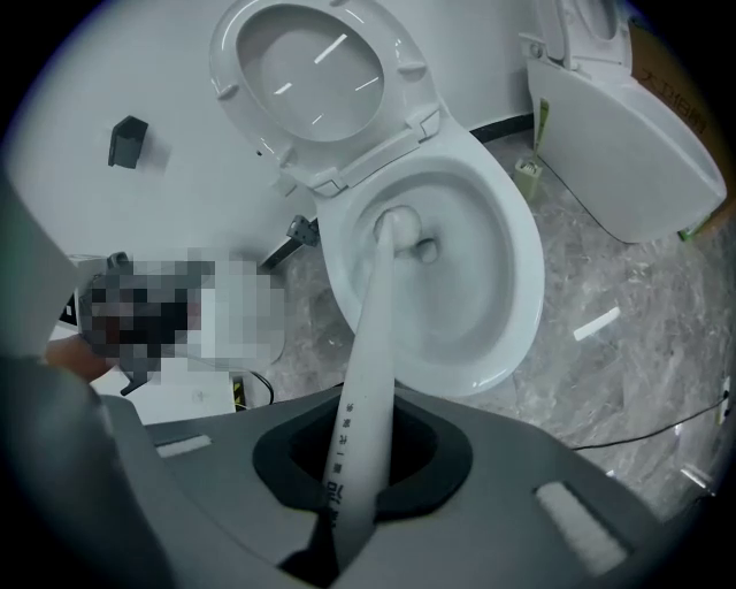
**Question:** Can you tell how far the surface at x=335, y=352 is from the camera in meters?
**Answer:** 0.795 m

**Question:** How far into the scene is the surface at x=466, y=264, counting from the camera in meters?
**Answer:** 0.366 m

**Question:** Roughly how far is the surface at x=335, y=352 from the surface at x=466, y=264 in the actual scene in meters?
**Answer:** 0.662 m

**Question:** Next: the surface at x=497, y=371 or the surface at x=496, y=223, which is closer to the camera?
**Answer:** the surface at x=497, y=371

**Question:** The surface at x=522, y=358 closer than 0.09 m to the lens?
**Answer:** no

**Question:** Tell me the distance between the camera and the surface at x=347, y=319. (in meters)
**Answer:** 0.288 m

